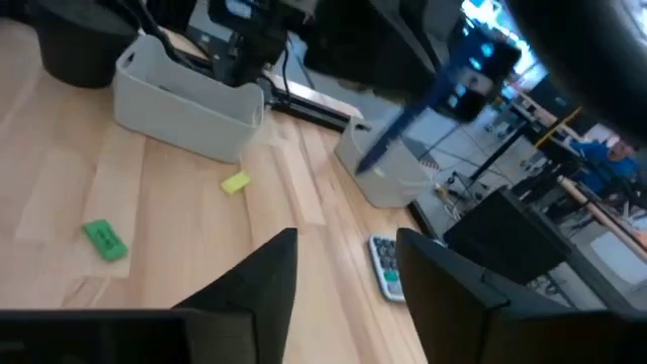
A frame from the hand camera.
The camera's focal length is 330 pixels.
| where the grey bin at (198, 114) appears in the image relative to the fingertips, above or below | Above |
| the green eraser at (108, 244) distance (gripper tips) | 310 millimeters |
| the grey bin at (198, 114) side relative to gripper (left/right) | Left |
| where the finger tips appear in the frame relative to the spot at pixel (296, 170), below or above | Below |
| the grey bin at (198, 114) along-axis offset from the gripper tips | 340 millimeters |
